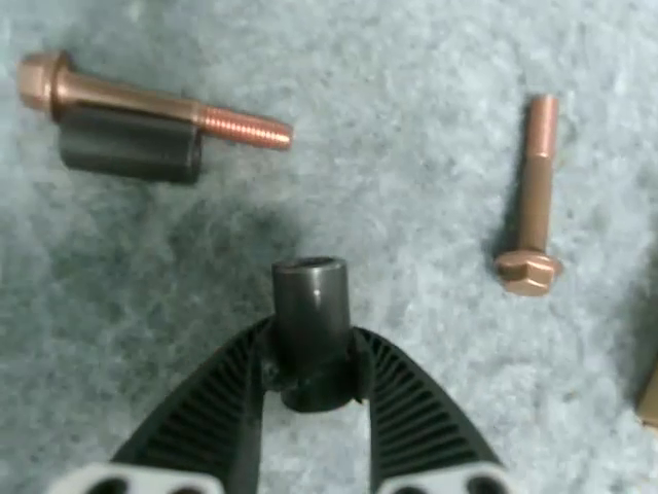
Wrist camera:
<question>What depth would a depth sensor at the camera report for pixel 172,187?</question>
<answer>5.4 inches</answer>
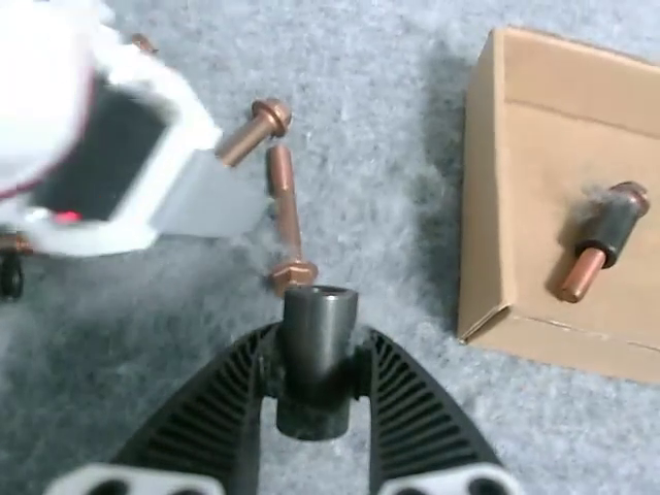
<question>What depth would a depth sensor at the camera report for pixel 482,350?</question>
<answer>7.3 inches</answer>
